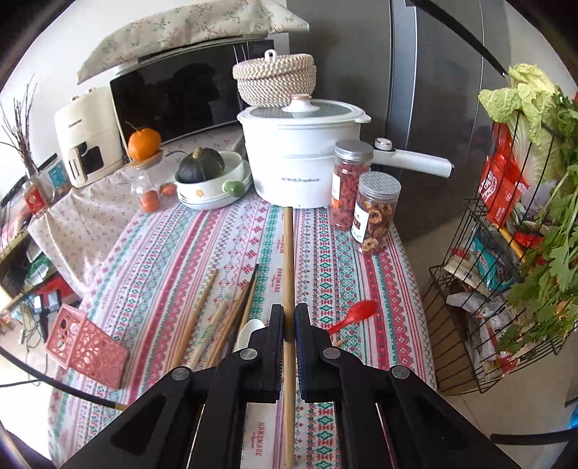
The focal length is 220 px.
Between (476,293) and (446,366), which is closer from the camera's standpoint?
(476,293)

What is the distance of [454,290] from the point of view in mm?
360

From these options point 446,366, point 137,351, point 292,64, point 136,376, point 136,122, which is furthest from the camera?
point 136,122

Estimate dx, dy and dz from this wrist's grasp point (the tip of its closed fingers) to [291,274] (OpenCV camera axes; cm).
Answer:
(0.0, -2.4, 0.9)

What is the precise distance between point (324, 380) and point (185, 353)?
0.236 metres

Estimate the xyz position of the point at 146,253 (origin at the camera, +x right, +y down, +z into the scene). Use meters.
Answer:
(-0.272, -0.002, 0.359)

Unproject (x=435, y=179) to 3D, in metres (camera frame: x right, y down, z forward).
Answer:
(0.458, -0.236, 0.565)

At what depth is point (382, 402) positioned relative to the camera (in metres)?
0.061

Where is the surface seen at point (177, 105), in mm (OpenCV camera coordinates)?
(-288, -379, 420)

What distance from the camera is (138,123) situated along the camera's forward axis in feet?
1.292

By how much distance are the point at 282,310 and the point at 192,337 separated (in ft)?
0.669

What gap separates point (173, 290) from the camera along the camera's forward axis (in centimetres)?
30.4

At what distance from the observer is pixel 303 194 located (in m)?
0.372

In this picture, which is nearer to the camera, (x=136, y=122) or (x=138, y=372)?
(x=138, y=372)

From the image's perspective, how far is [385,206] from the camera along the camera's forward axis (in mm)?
263

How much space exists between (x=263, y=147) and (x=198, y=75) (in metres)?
0.337

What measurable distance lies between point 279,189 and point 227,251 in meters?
0.138

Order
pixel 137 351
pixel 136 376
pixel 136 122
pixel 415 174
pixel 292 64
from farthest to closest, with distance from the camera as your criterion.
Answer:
pixel 415 174 → pixel 136 122 → pixel 292 64 → pixel 137 351 → pixel 136 376

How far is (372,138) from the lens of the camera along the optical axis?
49.8cm

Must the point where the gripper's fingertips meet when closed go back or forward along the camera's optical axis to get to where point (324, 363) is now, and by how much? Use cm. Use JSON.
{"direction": "back", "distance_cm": 5.5}

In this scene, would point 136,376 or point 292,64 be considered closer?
point 136,376

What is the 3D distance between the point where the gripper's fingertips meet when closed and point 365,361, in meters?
0.152

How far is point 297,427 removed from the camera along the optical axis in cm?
17.7

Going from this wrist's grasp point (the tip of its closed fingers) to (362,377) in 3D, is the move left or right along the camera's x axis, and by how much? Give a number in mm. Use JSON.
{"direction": "right", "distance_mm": 23}

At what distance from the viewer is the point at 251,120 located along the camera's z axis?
304 mm

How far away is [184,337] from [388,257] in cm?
31.8

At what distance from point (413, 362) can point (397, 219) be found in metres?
0.494
